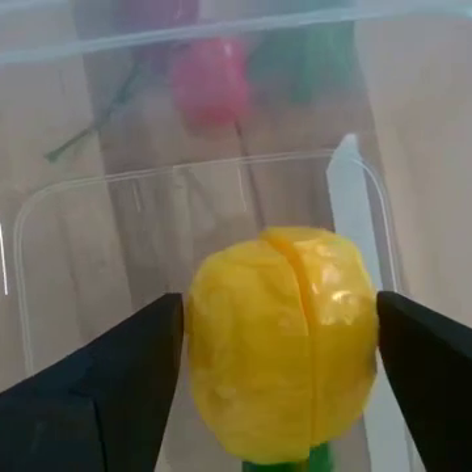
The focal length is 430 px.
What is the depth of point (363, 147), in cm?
13.7
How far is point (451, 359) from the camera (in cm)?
7.4
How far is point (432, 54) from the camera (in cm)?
13.7
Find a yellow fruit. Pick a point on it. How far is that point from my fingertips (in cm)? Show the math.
Where the fingertips would meet: at (285, 310), depth ~ 10.9 cm
Yellow fruit: at (282, 344), depth ~ 9.5 cm
Ahead = object depth - fingertip depth = 9.5 - 10.9 = -1.4 cm
Right of the fingertips ~ -0.2 cm
Down from the fingertips ~ 0.5 cm
Distance = sqrt(ahead**2 + right**2 + down**2) = sqrt((-1.4)**2 + (-0.2)**2 + 0.5**2) = 1.5 cm
